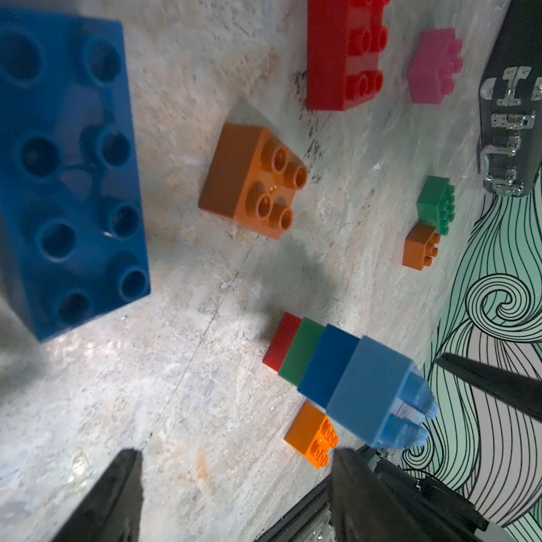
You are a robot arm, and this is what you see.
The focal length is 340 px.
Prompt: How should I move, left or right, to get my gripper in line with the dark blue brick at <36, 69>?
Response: left

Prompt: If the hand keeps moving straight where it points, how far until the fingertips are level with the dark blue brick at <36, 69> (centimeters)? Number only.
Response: 1.0

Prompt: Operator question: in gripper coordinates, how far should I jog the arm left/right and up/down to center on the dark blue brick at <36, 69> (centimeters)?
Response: left 3.7, up 9.0

